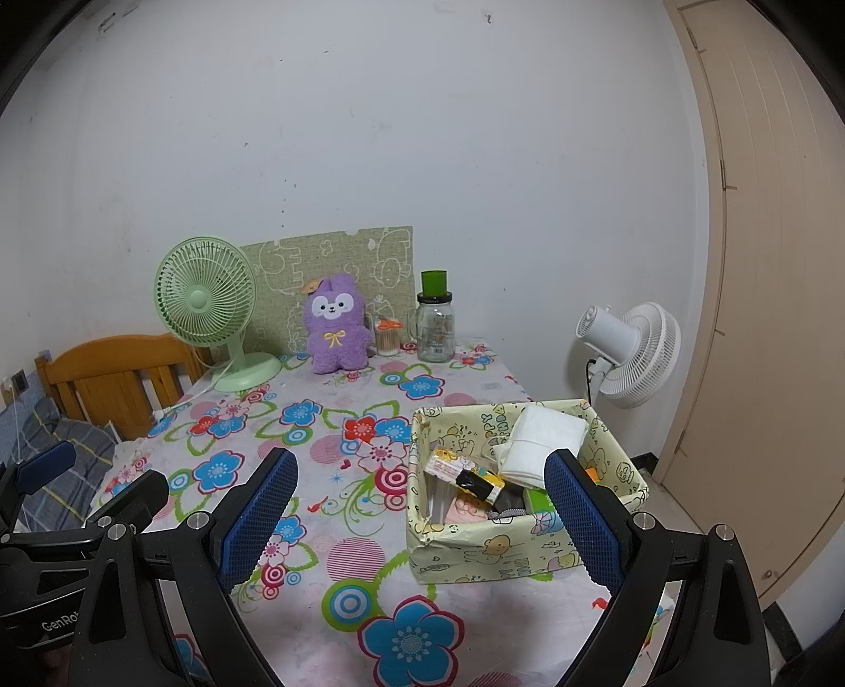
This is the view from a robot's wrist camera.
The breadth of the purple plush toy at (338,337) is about 13 cm.
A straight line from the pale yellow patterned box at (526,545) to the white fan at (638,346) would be 68 cm long.
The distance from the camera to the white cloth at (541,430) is 29 cm.
